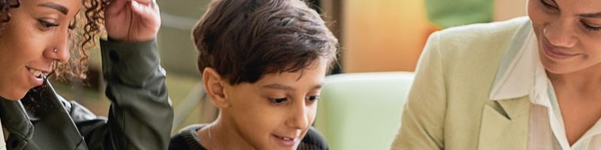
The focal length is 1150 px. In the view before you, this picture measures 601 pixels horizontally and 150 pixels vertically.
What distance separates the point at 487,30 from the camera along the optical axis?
1715 mm

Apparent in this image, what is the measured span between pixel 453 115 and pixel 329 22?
22cm

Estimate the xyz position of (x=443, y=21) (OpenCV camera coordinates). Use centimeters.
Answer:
(42, -16, 338)

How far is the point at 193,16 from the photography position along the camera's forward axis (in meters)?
3.50

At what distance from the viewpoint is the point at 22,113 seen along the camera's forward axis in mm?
1326

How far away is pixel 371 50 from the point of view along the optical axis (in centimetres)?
371

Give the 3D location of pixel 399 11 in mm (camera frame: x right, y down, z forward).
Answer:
(323, -208, 3777)

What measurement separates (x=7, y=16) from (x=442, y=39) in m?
0.72

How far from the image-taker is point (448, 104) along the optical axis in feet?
5.45

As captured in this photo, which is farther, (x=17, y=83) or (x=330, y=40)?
(x=330, y=40)

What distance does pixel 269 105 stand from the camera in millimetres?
1512

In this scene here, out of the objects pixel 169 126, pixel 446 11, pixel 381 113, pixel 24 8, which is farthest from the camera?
pixel 446 11

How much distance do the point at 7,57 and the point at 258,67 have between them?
38cm

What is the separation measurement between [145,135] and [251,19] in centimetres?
22

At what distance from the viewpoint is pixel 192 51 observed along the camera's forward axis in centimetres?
360

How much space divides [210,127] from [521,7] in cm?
158

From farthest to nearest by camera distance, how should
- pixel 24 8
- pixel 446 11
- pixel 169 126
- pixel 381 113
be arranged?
pixel 446 11, pixel 381 113, pixel 169 126, pixel 24 8

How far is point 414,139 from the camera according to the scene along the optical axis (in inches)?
65.7

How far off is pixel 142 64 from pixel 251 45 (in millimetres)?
167

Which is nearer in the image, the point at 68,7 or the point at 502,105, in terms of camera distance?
the point at 68,7

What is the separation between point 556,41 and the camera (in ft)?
4.96

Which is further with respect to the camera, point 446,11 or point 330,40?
point 446,11

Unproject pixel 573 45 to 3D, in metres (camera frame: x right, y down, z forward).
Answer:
(0.36, -0.04, 1.52)
